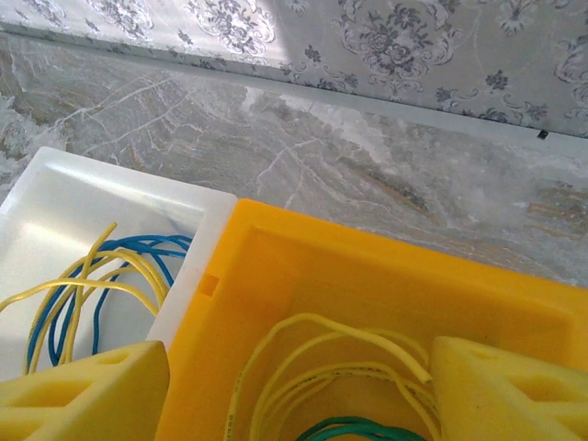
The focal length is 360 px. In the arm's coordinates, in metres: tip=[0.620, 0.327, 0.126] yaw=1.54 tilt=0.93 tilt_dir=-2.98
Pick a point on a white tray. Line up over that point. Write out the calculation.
White tray: at (68, 197)
Spot straight below the gripper: (344, 374)
Gap right in the picture ≈ -0.125 m
Gap up in the picture ≈ 0.083 m
Picture right, in the arm's axes = (cos(yaw), sin(yaw)) = (cos(1.54), sin(1.54)) = (0.031, 1.000)
Picture up, in the arm's axes = (-sin(yaw), cos(yaw)) = (-1.000, 0.031)
Move = gap right * picture right + gap up * picture up = -0.125 * (0.031, 1.000) + 0.083 * (-1.000, 0.031) = (-0.087, -0.122) m
New position = tip + move = (0.620, 0.327) + (-0.087, -0.122) = (0.533, 0.205) m
Length of the move = sqrt((-0.087)^2 + (-0.122)^2) = 0.150 m
Lined up to begin with (within 0.02 m)? 0.150 >= 0.02, so no
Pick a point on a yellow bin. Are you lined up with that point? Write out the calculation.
Yellow bin: at (282, 264)
Spot straight below the gripper: (344, 374)
Gap right in the picture ≈ -0.018 m
Gap up in the picture ≈ 0.042 m
Picture right, in the arm's axes = (cos(yaw), sin(yaw)) = (cos(1.54), sin(1.54)) = (0.031, 1.000)
Picture up, in the arm's axes = (-sin(yaw), cos(yaw)) = (-1.000, 0.031)
Move = gap right * picture right + gap up * picture up = -0.018 * (0.031, 1.000) + 0.042 * (-1.000, 0.031) = (-0.043, -0.017) m
New position = tip + move = (0.620, 0.327) + (-0.043, -0.017) = (0.577, 0.310) m
Length of the move = sqrt((-0.043)^2 + (-0.017)^2) = 0.046 m
Lined up (within 0.02 m)? 0.046 >= 0.02, so no
